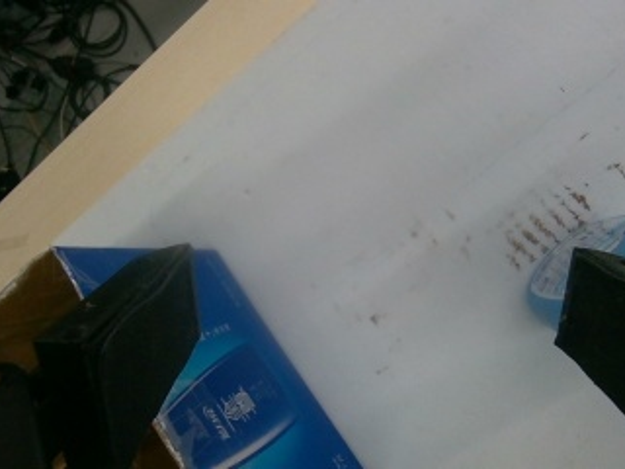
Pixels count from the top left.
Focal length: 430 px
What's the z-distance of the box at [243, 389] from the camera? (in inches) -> 10.8 in
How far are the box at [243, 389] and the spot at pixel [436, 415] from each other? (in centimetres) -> 15.7 cm
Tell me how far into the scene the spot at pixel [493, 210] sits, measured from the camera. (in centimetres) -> 32.1 cm
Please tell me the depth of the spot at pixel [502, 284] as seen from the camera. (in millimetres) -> 317 mm
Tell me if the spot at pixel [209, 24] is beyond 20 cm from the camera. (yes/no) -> yes
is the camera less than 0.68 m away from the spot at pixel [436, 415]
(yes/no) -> yes
